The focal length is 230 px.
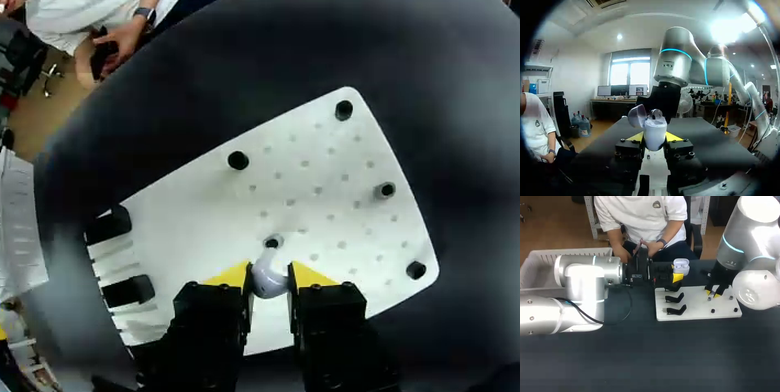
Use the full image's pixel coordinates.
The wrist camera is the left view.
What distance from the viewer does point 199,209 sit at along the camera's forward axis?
0.17m

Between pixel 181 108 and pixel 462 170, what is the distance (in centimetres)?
24.1

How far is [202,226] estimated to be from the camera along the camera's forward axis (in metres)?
0.17

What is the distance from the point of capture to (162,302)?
173mm

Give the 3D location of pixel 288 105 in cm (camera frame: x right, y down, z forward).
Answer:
(2.1, -6.8, 16.5)

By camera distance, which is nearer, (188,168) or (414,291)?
(414,291)

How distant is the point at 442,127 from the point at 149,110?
25.9 cm

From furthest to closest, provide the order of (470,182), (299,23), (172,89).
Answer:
(172,89), (299,23), (470,182)

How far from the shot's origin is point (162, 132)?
191 mm

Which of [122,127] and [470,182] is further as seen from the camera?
[122,127]

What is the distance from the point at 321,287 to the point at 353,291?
0.01 metres

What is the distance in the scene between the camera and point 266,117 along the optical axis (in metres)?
0.17

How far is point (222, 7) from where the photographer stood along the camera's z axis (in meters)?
0.19

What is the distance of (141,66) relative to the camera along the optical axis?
21.1 cm

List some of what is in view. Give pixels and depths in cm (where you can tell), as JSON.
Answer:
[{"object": "board", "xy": [314, 189], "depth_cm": 15.1}, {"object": "small white earbud", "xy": [266, 278], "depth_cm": 10.5}, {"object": "black peg", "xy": [272, 244]}]

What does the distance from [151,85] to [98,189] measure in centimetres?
12.3

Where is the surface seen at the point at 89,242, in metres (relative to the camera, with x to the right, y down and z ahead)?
(-0.159, 0.046, 0.172)

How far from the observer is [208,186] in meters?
0.17
